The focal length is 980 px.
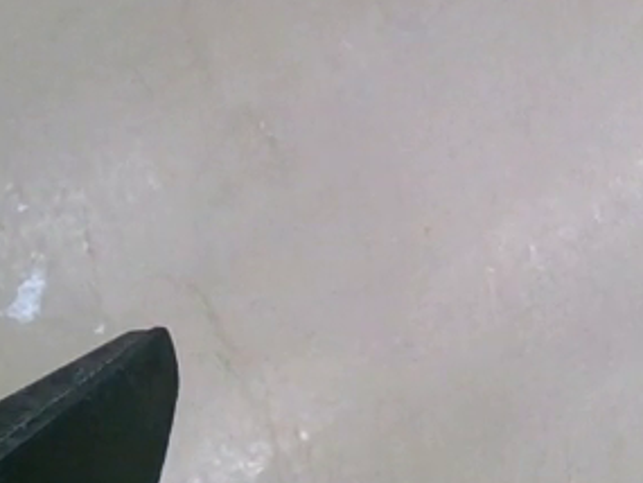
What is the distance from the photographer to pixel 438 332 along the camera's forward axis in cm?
41.5

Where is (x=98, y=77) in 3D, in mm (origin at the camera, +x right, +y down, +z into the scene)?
(-97, -73, 451)

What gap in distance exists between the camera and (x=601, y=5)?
1.380 ft

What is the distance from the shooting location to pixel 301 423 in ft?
1.378

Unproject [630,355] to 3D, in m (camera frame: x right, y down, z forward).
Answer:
(0.132, 0.049, 0.402)

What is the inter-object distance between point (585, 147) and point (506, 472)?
0.143m

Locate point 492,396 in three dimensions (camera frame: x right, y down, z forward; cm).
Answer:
(7.3, 6.5, 40.9)

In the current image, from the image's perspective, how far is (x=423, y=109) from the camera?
42.7cm

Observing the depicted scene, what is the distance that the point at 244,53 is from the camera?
1.451 ft

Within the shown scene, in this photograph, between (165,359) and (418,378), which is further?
(418,378)

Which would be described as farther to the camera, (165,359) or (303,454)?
(303,454)

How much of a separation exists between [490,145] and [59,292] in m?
0.196

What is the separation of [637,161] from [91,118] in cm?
24.2

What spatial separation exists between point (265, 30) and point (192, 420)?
0.173m

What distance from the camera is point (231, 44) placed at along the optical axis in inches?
17.47

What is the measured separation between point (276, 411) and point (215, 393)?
27 millimetres

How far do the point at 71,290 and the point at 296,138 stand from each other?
0.116m

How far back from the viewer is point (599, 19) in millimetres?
420

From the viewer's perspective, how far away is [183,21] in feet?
1.470

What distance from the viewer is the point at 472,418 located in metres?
0.409
